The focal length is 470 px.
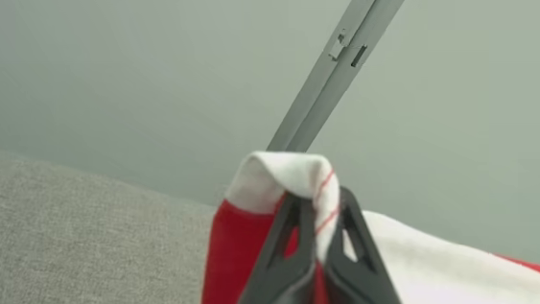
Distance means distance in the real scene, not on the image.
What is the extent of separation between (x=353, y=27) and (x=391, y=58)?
0.248 ft

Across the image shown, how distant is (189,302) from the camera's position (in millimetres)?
272

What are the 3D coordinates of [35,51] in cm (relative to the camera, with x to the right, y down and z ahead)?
(-24.5, -10.5, 51.0)

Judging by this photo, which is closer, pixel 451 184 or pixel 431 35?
pixel 431 35

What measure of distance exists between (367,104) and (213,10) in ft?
0.827

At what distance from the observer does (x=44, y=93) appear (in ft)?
1.774

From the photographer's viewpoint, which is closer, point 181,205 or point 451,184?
point 181,205

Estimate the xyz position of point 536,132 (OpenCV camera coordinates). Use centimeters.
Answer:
(43.0, -3.2, 72.7)

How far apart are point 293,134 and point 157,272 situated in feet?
1.322

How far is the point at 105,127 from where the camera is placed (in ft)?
1.920

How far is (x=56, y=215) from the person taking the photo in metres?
0.286

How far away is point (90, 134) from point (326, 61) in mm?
308

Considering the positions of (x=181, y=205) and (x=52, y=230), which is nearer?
(x=52, y=230)

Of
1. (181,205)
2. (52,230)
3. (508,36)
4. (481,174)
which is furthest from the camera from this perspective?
(481,174)

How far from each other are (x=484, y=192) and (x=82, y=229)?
2.251 feet

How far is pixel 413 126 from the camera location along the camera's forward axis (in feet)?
2.262

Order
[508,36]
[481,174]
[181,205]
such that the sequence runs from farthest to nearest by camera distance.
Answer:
1. [481,174]
2. [508,36]
3. [181,205]

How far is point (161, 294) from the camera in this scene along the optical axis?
0.267 metres

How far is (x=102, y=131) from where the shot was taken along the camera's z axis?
58.7cm

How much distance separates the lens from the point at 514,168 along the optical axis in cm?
75.7

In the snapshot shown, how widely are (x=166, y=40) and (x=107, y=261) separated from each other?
1.093 feet

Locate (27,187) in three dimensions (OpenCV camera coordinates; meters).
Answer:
(-0.149, 0.022, 0.297)

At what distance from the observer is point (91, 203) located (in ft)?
1.027
